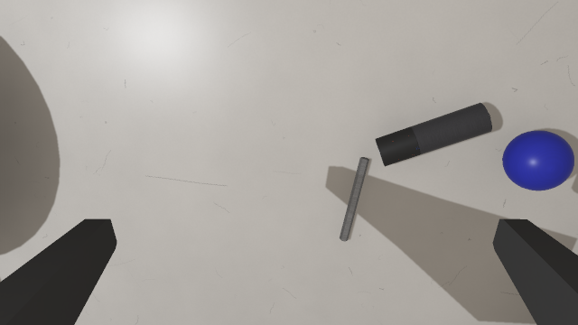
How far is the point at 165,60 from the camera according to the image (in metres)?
0.195

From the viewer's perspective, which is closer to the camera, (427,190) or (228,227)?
(427,190)

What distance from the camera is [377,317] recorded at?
0.220 metres

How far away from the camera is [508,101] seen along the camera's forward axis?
178mm

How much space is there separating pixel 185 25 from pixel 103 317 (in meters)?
0.192

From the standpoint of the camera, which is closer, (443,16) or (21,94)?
(443,16)

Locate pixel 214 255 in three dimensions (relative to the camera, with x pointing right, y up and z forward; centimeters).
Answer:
(-4.4, -5.5, 22.3)

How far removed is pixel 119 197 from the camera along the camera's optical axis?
0.726ft

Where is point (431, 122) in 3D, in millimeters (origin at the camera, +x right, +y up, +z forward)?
(66, 19, 176)

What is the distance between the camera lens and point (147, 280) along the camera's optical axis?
235mm

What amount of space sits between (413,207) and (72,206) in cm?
19.6

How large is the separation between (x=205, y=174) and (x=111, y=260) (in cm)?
8.7

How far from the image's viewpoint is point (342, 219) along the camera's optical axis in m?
0.206

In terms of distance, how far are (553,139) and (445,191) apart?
0.171 feet

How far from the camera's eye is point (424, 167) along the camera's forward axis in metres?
0.192

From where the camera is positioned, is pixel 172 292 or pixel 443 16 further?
pixel 172 292

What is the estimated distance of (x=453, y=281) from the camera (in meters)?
0.207

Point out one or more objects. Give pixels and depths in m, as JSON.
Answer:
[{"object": "ball", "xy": [538, 160], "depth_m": 0.159}, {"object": "battery", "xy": [434, 134], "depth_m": 0.173}]
